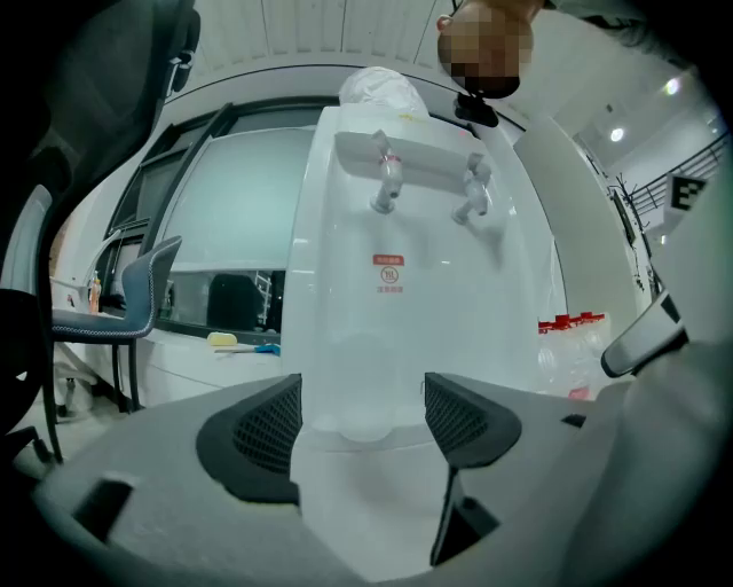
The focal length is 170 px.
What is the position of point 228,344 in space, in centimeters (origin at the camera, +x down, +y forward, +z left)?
(19.8, 52.3, 50.8)

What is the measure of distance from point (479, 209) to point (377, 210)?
119 millimetres

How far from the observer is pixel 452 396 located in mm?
60

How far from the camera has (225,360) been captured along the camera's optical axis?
410 millimetres

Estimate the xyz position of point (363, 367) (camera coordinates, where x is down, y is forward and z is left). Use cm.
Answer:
(7.3, 15.6, 0.3)

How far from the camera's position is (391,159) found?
15.1 cm

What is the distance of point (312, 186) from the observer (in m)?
0.157

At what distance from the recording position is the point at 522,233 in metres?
0.190

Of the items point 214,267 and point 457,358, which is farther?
point 214,267

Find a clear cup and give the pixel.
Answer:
(363, 366)

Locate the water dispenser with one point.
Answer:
(394,308)

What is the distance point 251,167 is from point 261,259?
715 millimetres

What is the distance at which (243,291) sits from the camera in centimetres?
103.4

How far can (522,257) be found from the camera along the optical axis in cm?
18.6

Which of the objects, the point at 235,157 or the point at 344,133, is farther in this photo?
the point at 235,157

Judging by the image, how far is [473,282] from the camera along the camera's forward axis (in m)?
0.194

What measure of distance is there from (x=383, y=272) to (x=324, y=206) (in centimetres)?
8.9

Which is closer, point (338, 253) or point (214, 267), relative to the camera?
point (338, 253)

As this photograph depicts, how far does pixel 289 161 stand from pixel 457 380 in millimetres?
1387
